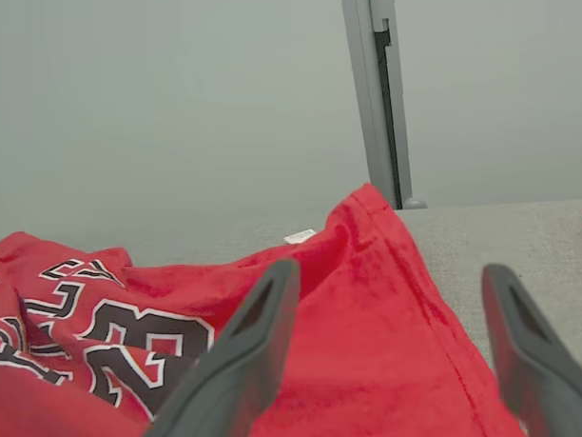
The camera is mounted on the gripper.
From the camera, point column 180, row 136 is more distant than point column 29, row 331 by 480mm.
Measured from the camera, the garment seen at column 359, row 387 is 217mm away.
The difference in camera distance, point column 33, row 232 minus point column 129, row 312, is 708mm.
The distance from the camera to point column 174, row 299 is 286mm.
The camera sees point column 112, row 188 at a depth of 893mm.
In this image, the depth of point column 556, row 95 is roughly 583mm.
